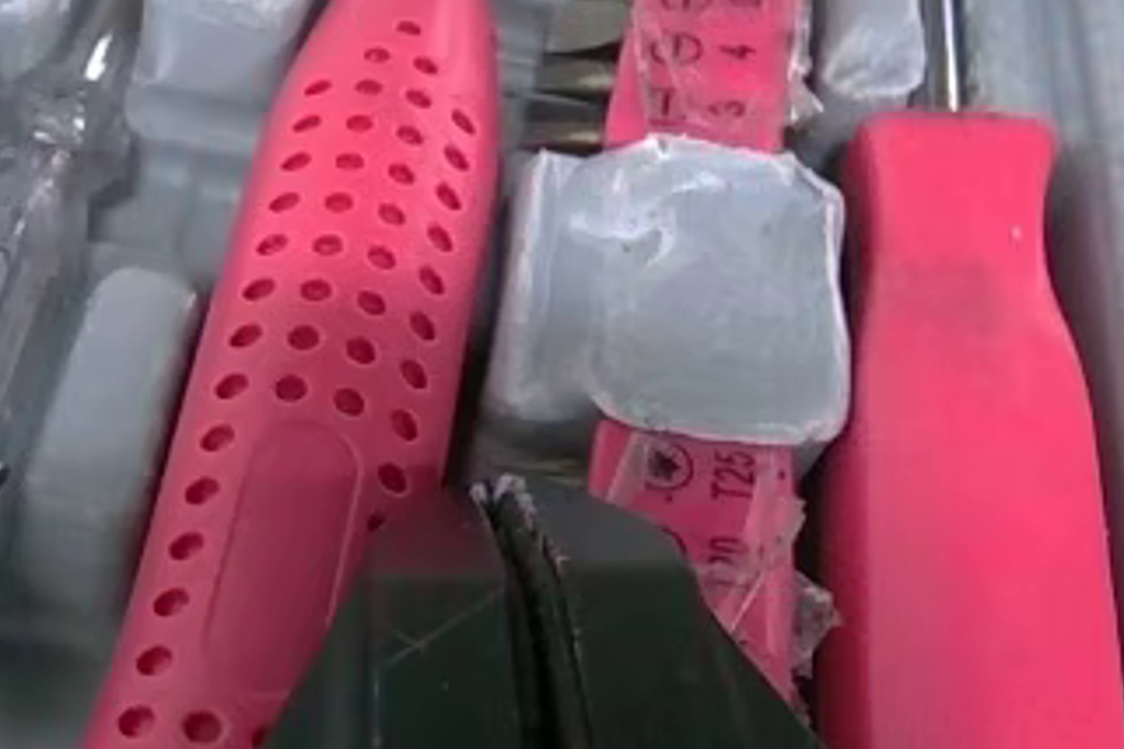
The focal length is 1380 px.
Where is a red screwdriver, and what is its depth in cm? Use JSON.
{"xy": [957, 635], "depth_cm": 10.1}
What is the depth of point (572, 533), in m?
0.088
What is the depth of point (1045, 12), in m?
0.151
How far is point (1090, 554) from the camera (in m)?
0.105
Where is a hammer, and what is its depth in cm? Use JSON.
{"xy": [327, 383], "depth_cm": 11.1}
